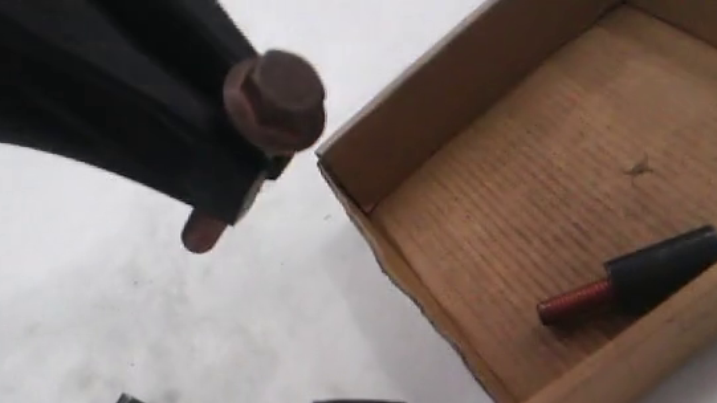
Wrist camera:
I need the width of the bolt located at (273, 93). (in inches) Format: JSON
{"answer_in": 0.8}
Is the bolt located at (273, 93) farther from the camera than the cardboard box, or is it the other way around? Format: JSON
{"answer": "cardboard box"}
